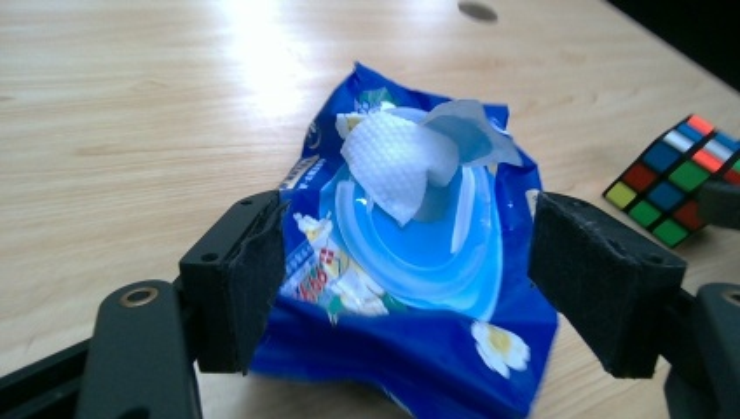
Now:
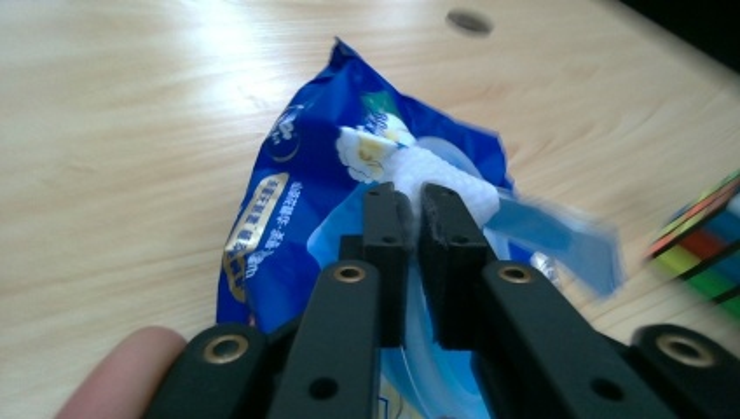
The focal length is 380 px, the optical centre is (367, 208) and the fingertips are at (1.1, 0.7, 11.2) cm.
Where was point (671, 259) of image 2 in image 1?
[615, 195]
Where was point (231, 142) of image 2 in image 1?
[271, 77]
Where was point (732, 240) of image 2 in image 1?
[659, 171]
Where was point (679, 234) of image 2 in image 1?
[623, 172]
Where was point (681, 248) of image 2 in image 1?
[623, 184]
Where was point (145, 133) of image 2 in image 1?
[206, 66]
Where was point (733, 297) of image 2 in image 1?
[660, 224]
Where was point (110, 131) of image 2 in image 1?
[179, 61]
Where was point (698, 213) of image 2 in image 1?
[640, 153]
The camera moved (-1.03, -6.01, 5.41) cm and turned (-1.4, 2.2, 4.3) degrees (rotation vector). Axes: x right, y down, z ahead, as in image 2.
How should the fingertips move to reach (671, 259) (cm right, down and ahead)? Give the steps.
Match in image 1: (615, 195)
Lens distortion: small
Corrected for the turn = (615, 195) rotated by (1.4, -2.2, -4.3) degrees = (593, 168)
Disparity in y = 168 - 259 = -91 px
Pixels from centre = 168 - 208 = -40 px
Depth = (focal length · move down - pixels from centre · move ahead) / disparity = (380 · (-6.01) - (-40) · 5.41) / (-91) = (-2283.8 - (-216.4)) / (-91) = -2067.4 / (-91) = 22.7 cm
Right of the camera ≈ 18.4 cm
Down from the camera ≈ 3.1 cm
Offset = (right, down, depth) - fingertips = (18.4, 3.1, 22.7) - (1.1, 0.7, 11.2) = (17.3, 2.4, 11.5) cm
Would the fingertips close on that exact spot? no
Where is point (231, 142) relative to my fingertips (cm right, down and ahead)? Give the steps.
Match in image 1: (271, 77)
Lens distortion: small
Corrected for the turn = (271, 77) rotated by (1.4, -2.2, -4.3) degrees = (244, 73)
Disparity in y = 73 - 142 = -69 px
Pixels from centre = 73 - 208 = -135 px
Depth = (focal length · move down - pixels from centre · move ahead) / disparity = (380 · (-6.01) - (-135) · 5.41) / (-69) = (-2283.8 - (-730.35)) / (-69) = -1553.45 / (-69) = 22.5 cm
Right of the camera = (x - centre x) · depth / focal length = (231 - 367) · 22.5 / 380 = -8.1 cm
Down from the camera = (y - centre y) · depth / focal length = (142 - 208) · 22.5 / 380 = -3.9 cm
Offset = (right, down, depth) - fingertips = (-8.1, -3.9, 22.5) - (1.1, 0.7, 11.2) = (-9.2, -4.6, 11.3) cm
Would the fingertips close on that exact spot? no
